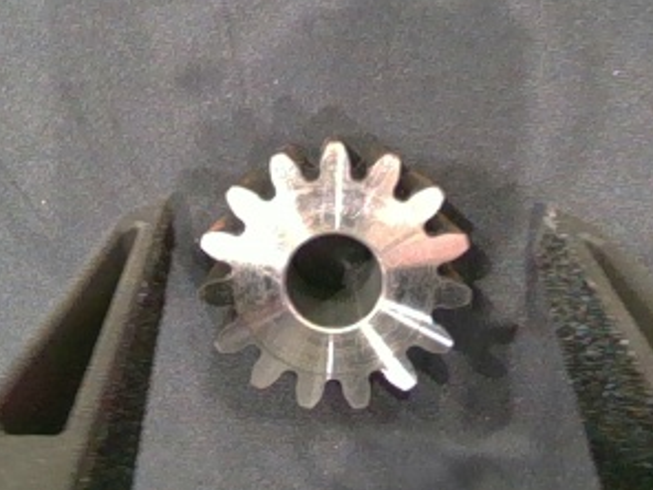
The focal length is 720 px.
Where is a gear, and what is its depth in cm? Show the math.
Pixel: (336, 285)
Endpoints: (321, 158), (360, 407)
Span in the image = √((360 - 321)² + (407 - 158)²) = 252 px
Physical span ≈ 4.2 cm
Distance = focal length × physical span / span in the image = 720 × 4.2 / 252 = 12.0 cm
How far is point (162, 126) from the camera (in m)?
0.130
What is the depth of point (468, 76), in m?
0.127
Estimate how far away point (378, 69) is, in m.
0.127
